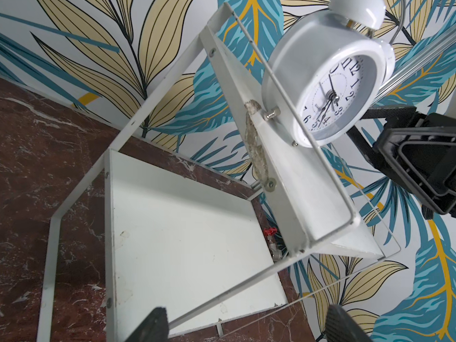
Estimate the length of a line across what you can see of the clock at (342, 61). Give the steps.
True size ≈ 8.5 cm
Opposite edges: (307, 15), (372, 100)
Apparent size = √((372 − 307)² + (100 − 15)²) = 107 px
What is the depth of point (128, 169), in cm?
28.2
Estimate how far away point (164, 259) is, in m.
0.252
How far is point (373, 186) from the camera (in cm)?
76.6
